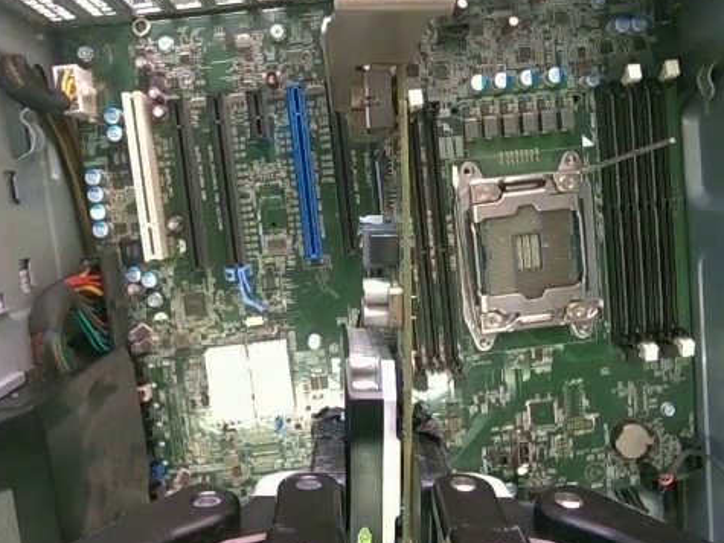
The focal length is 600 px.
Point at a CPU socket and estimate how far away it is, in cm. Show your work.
Pixel: (525, 228)
Endpoints: (520, 175), (534, 329)
Span in the image = sqrt((534 - 520)^2 + (329 - 175)^2) = 155 px
Physical span: about 8.6 cm
Distance = focal length * physical span / span in the image = 600 * 8.6 / 155 = 33.3 cm
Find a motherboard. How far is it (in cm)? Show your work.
Pixel: (233, 189)
Endpoints: (101, 245), (681, 205)
Span in the image = sqrt((681 - 101)^2 + (245 - 205)^2) = 581 px
Physical span: about 32.4 cm
Distance = focal length * physical span / span in the image = 600 * 32.4 / 581 = 33.5 cm
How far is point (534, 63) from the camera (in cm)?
32.6
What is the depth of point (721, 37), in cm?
29.2
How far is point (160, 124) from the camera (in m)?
0.32
